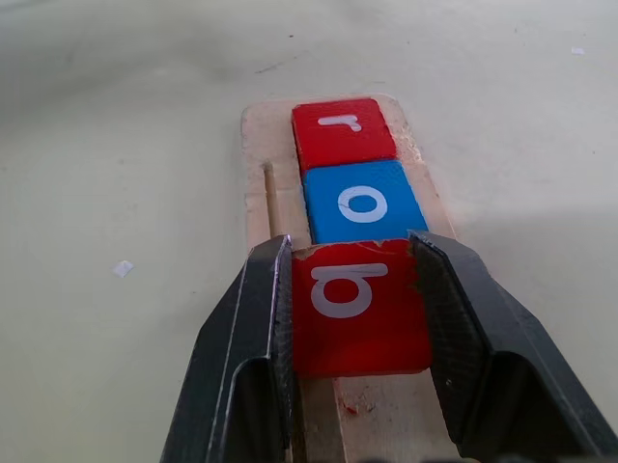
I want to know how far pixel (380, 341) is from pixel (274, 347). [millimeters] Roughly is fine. The distance of pixel (380, 341) from pixel (274, 347) is about 29 mm.
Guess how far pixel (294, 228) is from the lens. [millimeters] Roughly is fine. The depth of pixel (294, 228) is 111 mm.
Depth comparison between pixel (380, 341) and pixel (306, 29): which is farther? From the camera's viewpoint, the farther of pixel (380, 341) and pixel (306, 29) is pixel (306, 29).
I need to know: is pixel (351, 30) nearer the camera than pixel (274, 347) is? No.
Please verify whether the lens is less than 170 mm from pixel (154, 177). Yes.
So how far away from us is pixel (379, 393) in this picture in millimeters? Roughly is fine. From where the picture was taken, pixel (379, 393) is about 90 mm away.
